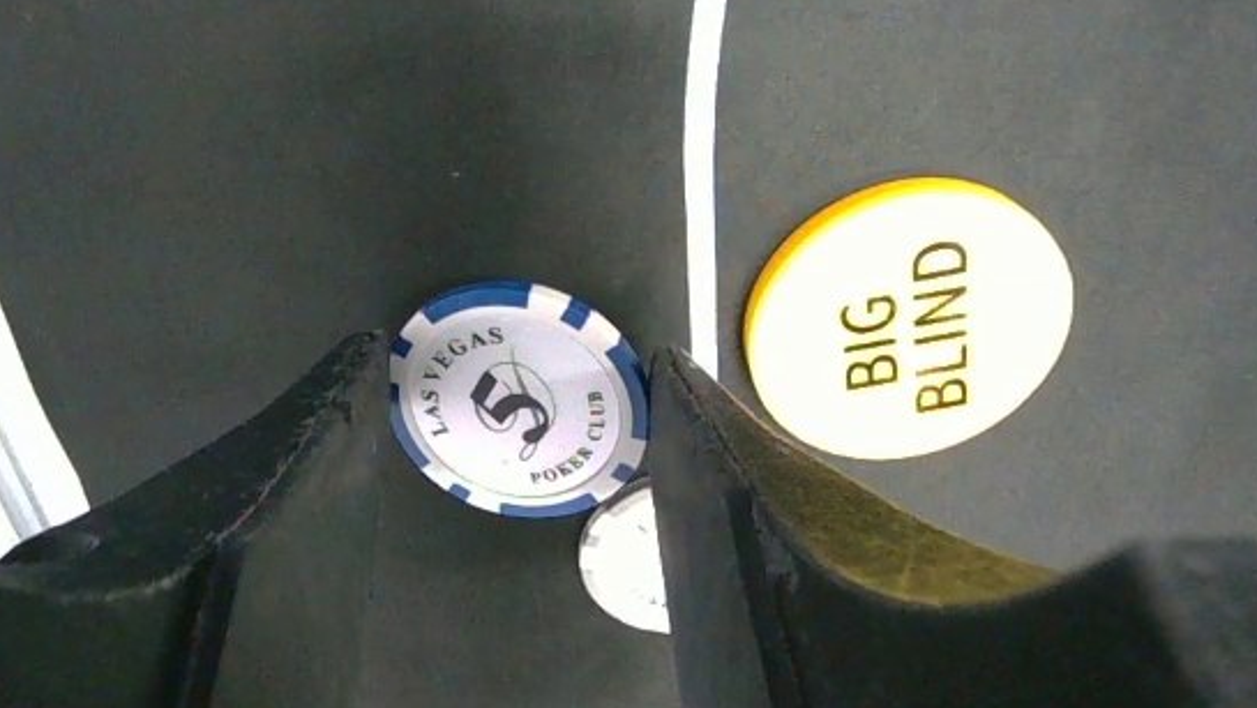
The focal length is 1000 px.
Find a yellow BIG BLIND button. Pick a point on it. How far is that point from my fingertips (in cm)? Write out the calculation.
Where the fingertips would meet: at (516, 363), depth ≈ 14.9 cm
Yellow BIG BLIND button: at (907, 321), depth ≈ 15.3 cm
Forward = object depth − fingertip depth = 15.3 − 14.9 = 0.4 cm
Right of the fingertips ≈ 6.0 cm
Down from the fingertips ≈ -0.6 cm
Straight-line distance = √(forward² + right² + down²) = √(0.4² + 6.0² + (-0.6)²) = 6.0 cm
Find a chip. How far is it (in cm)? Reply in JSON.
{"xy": [513, 367], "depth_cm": 14.2}
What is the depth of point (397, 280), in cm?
15.3
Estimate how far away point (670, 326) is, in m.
0.16
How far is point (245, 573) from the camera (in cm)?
7.0
